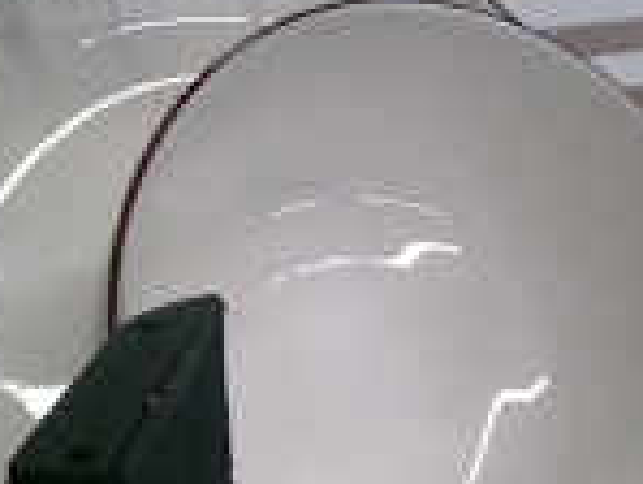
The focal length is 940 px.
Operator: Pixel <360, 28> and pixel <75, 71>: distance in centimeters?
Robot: 7.1 cm.
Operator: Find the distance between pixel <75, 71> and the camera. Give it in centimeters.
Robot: 19.9 cm.
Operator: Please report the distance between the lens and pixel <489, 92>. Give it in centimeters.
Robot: 17.3 cm.
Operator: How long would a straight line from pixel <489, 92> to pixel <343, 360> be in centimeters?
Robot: 6.6 cm.
